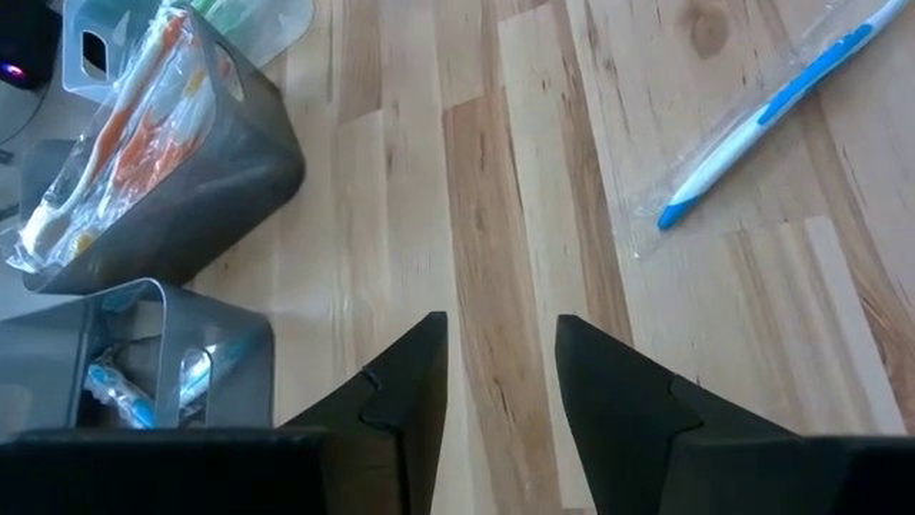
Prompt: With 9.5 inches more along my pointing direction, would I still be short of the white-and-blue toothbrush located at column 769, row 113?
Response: no

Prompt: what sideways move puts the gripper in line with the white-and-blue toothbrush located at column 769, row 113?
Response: Something like 13.1 centimetres to the right.

